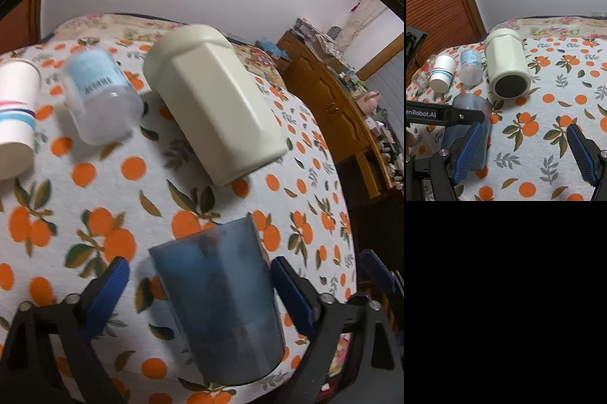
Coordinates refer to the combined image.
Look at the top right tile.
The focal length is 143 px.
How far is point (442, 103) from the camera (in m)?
0.290
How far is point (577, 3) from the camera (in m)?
1.695
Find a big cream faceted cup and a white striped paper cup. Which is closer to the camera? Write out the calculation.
Big cream faceted cup: pixel (508, 67), depth ≈ 21.4 cm
White striped paper cup: pixel (442, 74), depth ≈ 29.6 cm
Compare the depths: 21.4 < 29.6
Closer: big cream faceted cup
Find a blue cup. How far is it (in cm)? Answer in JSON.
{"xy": [472, 101], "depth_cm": 19.2}
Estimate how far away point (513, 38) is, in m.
0.272
